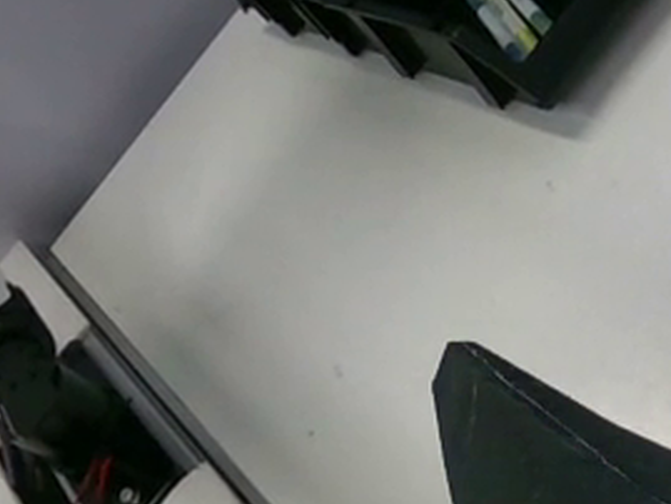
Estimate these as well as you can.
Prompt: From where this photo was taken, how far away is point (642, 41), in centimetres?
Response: About 58.1 cm from the camera.

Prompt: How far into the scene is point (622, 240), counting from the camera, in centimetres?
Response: Roughly 51.9 cm from the viewpoint.

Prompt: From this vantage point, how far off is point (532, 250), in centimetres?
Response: 54.9 cm, roughly.

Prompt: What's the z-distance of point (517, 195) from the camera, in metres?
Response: Somewhere near 0.576 m.

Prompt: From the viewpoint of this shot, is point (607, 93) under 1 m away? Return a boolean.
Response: true

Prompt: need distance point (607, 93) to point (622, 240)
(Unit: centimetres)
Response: Close to 10.2 cm.

